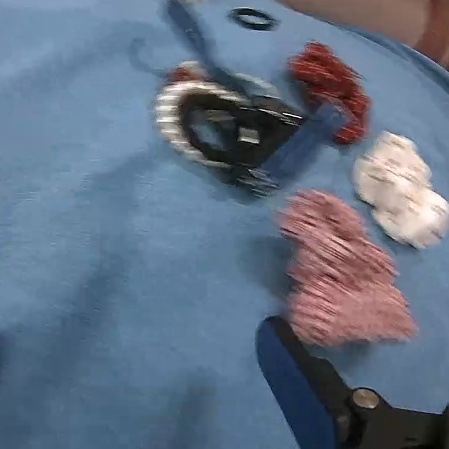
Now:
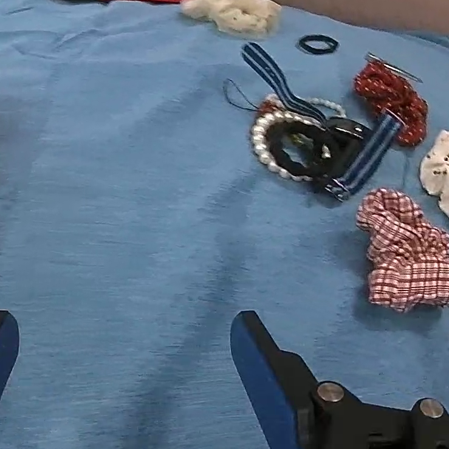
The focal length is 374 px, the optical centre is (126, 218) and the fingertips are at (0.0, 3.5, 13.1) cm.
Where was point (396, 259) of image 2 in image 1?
[326, 283]
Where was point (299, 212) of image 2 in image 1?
[204, 205]
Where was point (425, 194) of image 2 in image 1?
[357, 199]
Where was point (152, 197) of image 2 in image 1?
[21, 168]
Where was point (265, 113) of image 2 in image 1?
[176, 81]
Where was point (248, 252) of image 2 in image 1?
[129, 255]
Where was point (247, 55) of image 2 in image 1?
[167, 15]
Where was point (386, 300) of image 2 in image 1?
[310, 335]
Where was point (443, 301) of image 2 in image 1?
[380, 340]
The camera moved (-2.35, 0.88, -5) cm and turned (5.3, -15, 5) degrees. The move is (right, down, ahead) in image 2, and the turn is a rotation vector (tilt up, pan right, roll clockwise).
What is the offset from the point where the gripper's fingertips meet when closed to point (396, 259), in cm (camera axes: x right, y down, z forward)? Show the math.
Match in image 1: (326, 283)
Lens distortion: too large to triangulate
Depth by eye ≈ 16.6 cm
Right of the camera ≈ 14.9 cm
Down from the camera ≈ 2.3 cm
From the fingertips = (right, down, depth) - fingertips = (14.9, 2.3, 16.6) - (0.0, 3.5, 13.1) = (14.9, -1.2, 3.5) cm
Between the fingers? no
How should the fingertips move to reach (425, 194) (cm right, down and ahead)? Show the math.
Match in image 1: (357, 199)
Lens distortion: too large to triangulate
Depth by eye ≈ 23.1 cm
Right of the camera ≈ 24.2 cm
Down from the camera ≈ -2.0 cm
From the fingertips = (right, down, depth) - fingertips = (24.2, -2.0, 23.1) - (0.0, 3.5, 13.1) = (24.2, -5.5, 10.0) cm
Between the fingers? no
